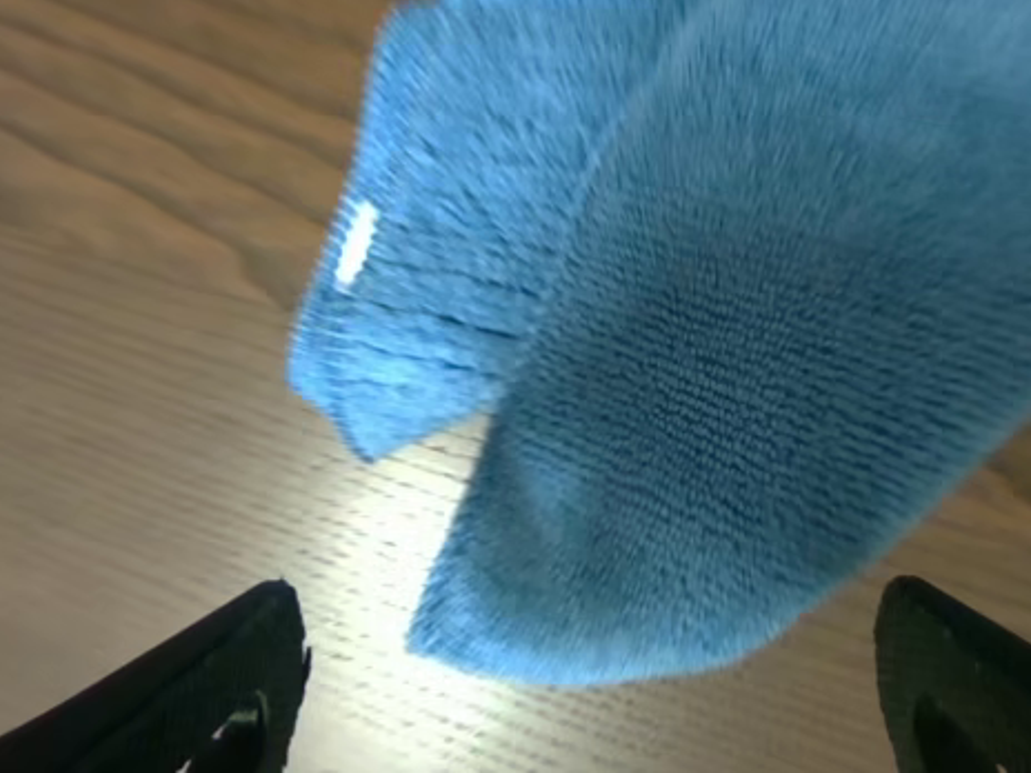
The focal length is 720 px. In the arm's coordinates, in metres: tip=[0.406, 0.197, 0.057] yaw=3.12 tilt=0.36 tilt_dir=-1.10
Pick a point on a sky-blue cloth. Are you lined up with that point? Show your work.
Sky-blue cloth: at (796, 207)
Spot straight below the gripper: (635, 493)
Gap right in the picture: about 0.031 m
Gap up in the picture: about 0.060 m
Picture right, in the arm's axes = (cos(yaw), sin(yaw)) = (cos(3.12), sin(3.12)) = (-1.000, 0.022)
Picture up, in the arm's axes = (-sin(yaw), cos(yaw)) = (-0.022, -1.000)
Move = gap right * picture right + gap up * picture up = 0.031 * (-1.000, 0.022) + 0.060 * (-0.022, -1.000) = (-0.032, -0.059) m
New position = tip + move = (0.406, 0.197) + (-0.032, -0.059) = (0.374, 0.138) m
Length of the move = sqrt((-0.032)^2 + (-0.059)^2) = 0.067 m
Lined up (within 0.02 m)? 0.067 >= 0.02, so no
